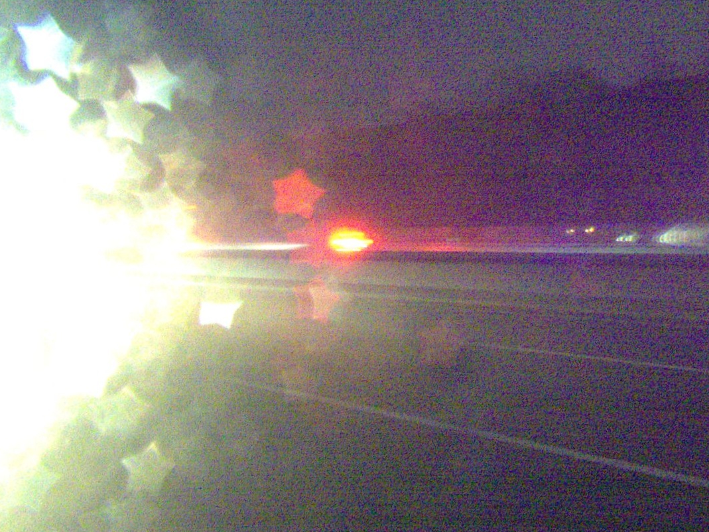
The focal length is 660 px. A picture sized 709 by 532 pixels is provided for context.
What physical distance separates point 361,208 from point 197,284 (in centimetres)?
3263

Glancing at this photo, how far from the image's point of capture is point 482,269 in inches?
602

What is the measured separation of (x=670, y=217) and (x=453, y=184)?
15060 millimetres

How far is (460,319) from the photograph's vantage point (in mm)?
12379

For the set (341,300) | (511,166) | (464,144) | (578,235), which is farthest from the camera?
(464,144)

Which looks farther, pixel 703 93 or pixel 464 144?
pixel 464 144

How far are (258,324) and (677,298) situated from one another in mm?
7857

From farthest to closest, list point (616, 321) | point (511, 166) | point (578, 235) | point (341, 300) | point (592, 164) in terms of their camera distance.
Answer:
point (511, 166)
point (592, 164)
point (578, 235)
point (341, 300)
point (616, 321)

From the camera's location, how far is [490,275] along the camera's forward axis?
49.6 ft

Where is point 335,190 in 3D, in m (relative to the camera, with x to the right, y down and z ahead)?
(-1.69, -6.44, 57.93)

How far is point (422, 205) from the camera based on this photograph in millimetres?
49287

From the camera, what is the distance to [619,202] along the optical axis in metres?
41.1

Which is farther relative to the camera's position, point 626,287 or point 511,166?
point 511,166

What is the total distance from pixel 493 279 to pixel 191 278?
11881 mm

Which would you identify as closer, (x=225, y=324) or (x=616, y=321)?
(x=225, y=324)

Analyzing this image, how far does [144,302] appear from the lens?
1663 cm

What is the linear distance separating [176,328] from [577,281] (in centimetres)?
808

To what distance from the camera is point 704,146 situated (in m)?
39.9

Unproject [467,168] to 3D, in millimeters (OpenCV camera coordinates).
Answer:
(8461, -7113, 49274)

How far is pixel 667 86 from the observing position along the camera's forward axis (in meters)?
44.7

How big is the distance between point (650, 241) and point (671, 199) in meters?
5.08

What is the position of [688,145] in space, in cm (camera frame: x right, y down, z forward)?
(2084, -728, 4095)

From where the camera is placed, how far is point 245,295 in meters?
18.3
